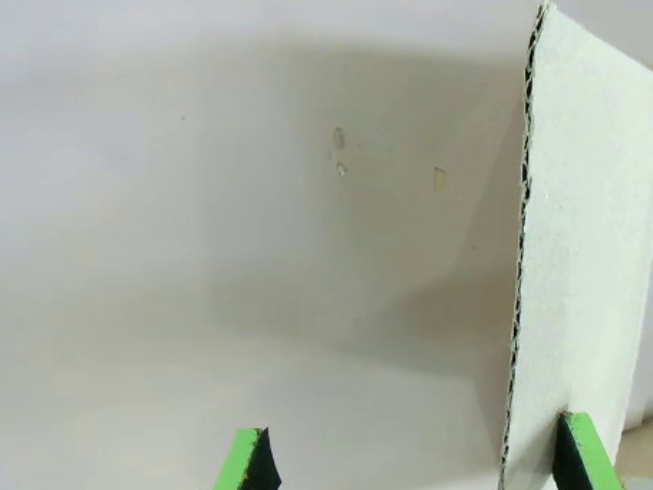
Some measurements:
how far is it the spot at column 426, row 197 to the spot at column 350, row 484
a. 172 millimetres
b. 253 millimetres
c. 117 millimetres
a

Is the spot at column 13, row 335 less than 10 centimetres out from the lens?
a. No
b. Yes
a

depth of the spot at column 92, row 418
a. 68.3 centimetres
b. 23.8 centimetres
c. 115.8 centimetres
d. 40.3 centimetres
b

